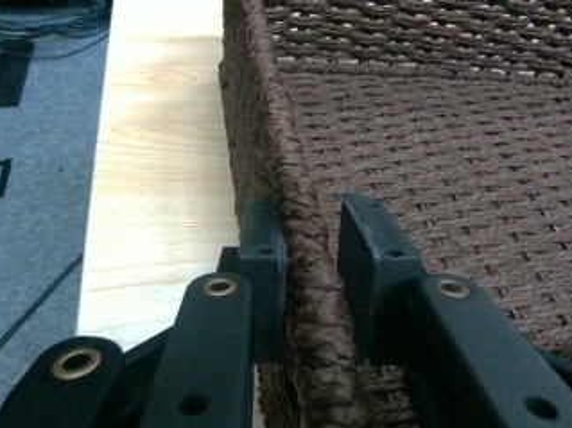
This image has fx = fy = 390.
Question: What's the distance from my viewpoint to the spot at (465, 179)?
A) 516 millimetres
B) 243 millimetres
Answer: B

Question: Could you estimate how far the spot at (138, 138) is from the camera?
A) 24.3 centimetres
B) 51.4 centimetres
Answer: A

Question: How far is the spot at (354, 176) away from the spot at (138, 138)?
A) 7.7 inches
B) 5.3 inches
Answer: B

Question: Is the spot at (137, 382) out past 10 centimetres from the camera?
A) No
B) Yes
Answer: A

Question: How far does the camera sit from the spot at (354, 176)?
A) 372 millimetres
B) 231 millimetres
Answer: B

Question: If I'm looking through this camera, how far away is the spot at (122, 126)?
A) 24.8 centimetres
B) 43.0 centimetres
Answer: A

